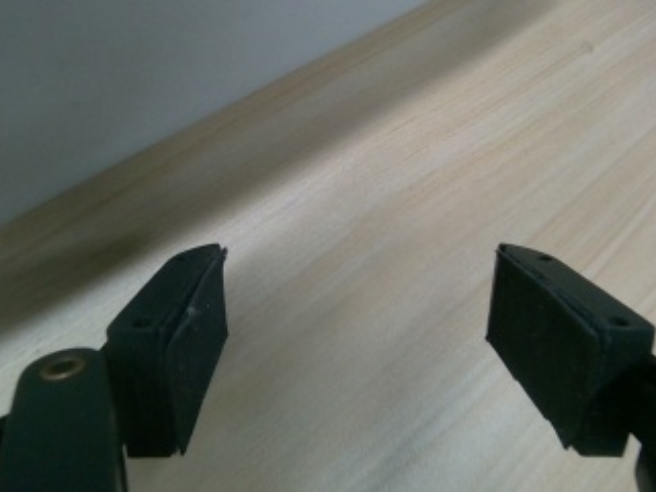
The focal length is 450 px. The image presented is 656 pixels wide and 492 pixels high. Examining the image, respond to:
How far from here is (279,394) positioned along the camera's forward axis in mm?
123

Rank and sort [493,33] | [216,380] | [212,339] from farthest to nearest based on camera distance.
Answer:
[493,33] → [216,380] → [212,339]

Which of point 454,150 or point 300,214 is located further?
point 454,150

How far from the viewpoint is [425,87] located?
156 millimetres

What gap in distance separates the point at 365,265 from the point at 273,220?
0.032 meters

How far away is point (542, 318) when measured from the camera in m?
0.082

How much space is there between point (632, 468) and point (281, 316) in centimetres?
13.6

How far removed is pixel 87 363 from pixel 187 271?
25 mm

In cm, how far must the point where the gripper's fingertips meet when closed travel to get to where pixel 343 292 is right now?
2.2

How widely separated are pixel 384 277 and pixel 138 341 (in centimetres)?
8.7

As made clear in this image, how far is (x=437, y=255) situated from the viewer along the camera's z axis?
146 mm

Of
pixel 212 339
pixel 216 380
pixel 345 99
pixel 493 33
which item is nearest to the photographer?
pixel 212 339

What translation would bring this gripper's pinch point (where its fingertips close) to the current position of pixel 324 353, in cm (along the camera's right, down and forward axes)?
(-0.7, 2.4, 1.6)

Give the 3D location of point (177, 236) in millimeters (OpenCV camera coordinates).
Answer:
(-42, -3, 121)

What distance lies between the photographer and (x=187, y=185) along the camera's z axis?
0.125 meters

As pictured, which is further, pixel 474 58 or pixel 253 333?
pixel 474 58

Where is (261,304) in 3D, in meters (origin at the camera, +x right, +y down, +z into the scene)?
(-0.019, 0.017, 0.126)

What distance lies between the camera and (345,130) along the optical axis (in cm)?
14.3

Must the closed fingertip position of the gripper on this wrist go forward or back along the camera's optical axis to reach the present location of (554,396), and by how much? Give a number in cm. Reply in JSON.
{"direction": "back", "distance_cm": 3.5}

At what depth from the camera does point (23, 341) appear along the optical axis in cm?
10.6

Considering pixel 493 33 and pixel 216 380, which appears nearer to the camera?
pixel 216 380

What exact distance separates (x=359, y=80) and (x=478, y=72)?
0.159ft

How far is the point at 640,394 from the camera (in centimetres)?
6.9

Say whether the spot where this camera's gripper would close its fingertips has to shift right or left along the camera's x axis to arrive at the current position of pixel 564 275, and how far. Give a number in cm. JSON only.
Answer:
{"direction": "right", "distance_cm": 3.8}

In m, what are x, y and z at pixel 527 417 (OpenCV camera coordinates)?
(0.065, 0.056, 0.147)

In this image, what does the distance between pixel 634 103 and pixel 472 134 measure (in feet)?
0.273

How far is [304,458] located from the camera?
0.401ft
